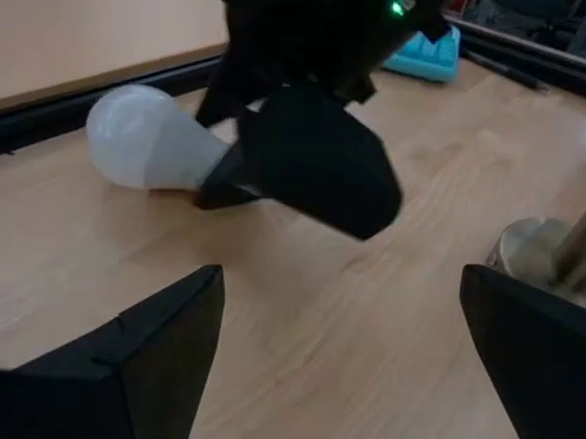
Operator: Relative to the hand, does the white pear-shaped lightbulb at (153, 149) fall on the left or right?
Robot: Left.
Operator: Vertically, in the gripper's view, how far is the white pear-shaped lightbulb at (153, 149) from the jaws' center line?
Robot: 1.0 cm up.
